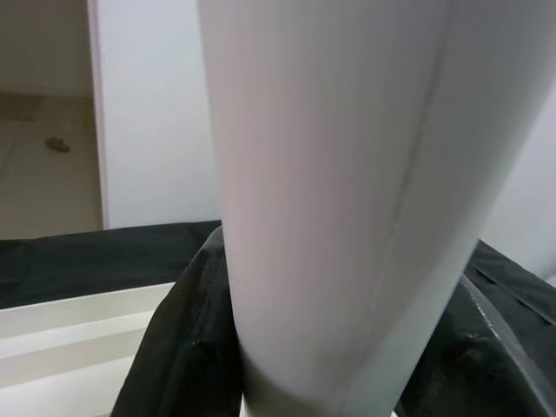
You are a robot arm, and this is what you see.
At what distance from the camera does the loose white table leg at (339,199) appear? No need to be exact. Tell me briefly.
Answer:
0.05 metres, roughly.
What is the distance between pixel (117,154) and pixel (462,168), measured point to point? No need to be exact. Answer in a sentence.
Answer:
I get 0.45 metres.
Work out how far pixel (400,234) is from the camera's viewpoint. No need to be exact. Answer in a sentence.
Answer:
That's 0.05 metres.
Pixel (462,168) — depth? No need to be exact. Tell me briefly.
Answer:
Roughly 0.05 metres.
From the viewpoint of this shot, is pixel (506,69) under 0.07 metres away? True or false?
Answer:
True
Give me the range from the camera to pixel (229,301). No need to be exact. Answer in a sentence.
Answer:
It's 0.06 metres away.
